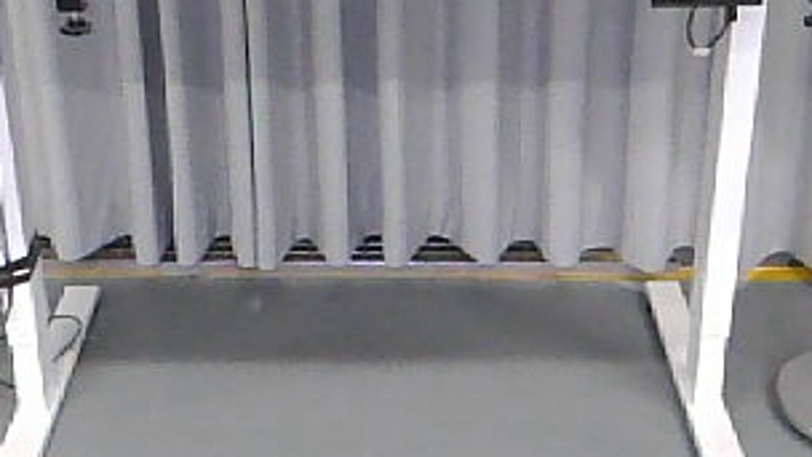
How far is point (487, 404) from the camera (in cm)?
216.3
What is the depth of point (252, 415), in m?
2.093
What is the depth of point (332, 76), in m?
2.312
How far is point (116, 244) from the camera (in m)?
2.499
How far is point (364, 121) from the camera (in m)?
2.395
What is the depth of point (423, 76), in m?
2.334
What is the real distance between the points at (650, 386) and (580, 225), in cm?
36.2
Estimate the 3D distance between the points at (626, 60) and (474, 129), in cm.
29.1
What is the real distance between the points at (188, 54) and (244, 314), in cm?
46.6
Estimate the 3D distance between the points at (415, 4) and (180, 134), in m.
0.487
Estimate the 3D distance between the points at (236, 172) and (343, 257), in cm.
26.3
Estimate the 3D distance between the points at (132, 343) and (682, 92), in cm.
105.7
